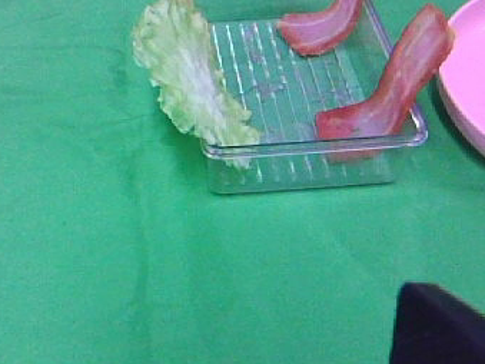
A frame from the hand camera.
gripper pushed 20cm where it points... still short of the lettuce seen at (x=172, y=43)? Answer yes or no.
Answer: Yes
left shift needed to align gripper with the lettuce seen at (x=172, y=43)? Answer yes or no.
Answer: No
